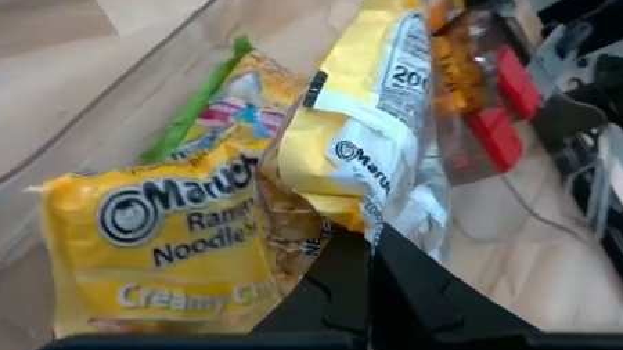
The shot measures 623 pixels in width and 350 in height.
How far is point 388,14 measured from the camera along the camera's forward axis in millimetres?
119

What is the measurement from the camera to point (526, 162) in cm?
54.0

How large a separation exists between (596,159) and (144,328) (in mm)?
621

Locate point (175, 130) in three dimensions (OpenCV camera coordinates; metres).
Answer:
(-0.082, -0.027, 0.270)

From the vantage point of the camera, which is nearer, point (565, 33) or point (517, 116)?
point (517, 116)

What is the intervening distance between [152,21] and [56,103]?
87mm

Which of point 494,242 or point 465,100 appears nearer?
point 465,100

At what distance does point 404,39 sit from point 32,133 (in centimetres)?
22.2

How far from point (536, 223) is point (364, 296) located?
52.0 cm

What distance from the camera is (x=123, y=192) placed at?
17.5 cm

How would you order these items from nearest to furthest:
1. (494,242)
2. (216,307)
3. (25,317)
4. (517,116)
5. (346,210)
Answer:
(346,210) < (216,307) < (25,317) < (517,116) < (494,242)

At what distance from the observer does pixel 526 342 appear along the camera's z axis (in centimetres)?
3.7

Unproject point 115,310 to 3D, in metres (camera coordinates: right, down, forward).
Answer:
(-0.075, 0.052, 0.175)

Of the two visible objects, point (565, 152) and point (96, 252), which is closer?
point (96, 252)

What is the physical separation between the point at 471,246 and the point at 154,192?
34.8cm

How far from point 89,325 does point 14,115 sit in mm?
138

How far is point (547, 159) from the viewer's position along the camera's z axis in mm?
572

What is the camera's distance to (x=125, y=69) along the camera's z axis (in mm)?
286

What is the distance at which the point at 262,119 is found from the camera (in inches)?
11.04

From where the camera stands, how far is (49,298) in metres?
0.236

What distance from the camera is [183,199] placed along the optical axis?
18.4cm

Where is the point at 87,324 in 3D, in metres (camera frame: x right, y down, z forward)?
(-0.085, 0.057, 0.175)

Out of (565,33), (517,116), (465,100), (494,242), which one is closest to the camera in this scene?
(465,100)
